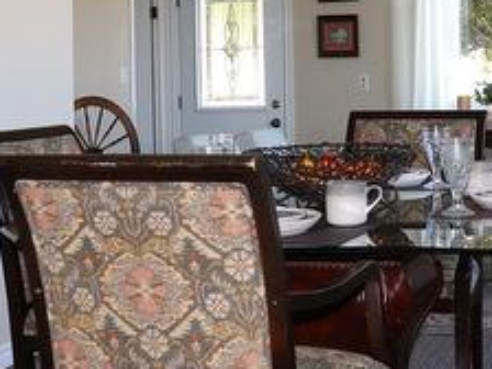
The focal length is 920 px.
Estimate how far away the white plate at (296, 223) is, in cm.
206.4
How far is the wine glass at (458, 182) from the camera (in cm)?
231.4
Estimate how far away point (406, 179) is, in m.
2.846
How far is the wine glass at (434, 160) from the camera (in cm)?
246.1
